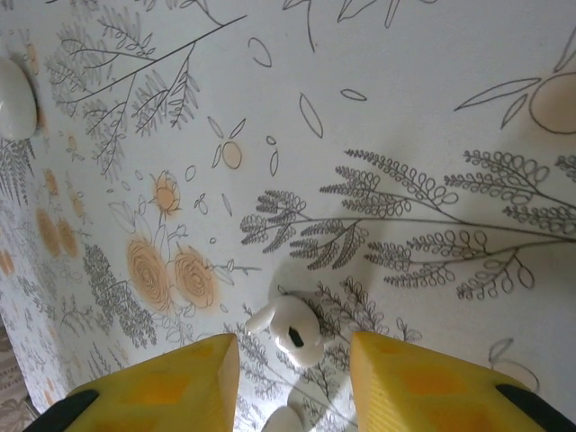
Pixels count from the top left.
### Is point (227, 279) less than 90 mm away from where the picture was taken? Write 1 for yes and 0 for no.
0

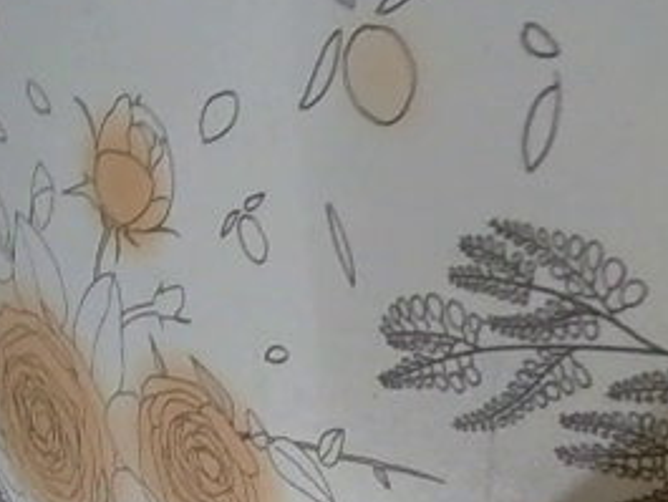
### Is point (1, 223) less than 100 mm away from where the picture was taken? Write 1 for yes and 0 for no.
0

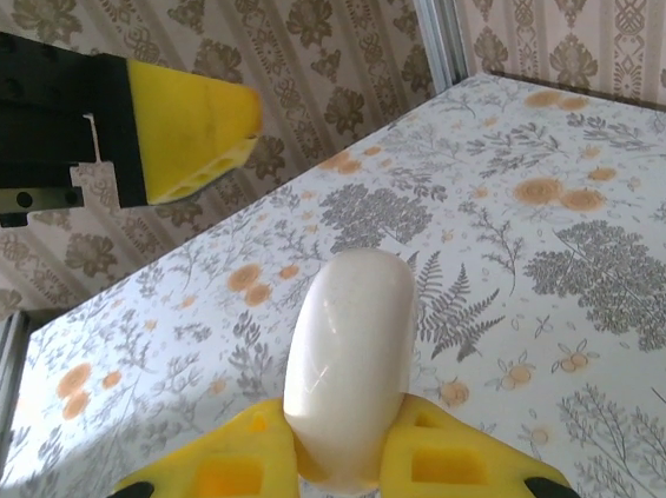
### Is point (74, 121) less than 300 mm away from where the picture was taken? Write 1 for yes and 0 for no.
1

